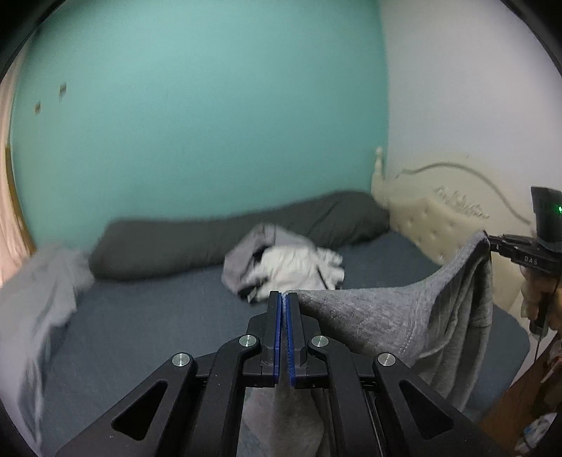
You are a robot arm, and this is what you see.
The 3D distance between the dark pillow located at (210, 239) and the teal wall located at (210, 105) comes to 71.6 centimetres.
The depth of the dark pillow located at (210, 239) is 100.7 centimetres.
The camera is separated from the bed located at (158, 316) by 72.4 centimetres.
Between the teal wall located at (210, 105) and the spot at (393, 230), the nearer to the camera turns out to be the teal wall located at (210, 105).
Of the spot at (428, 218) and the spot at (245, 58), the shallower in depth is the spot at (245, 58).
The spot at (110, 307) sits 69.4 centimetres from the camera.
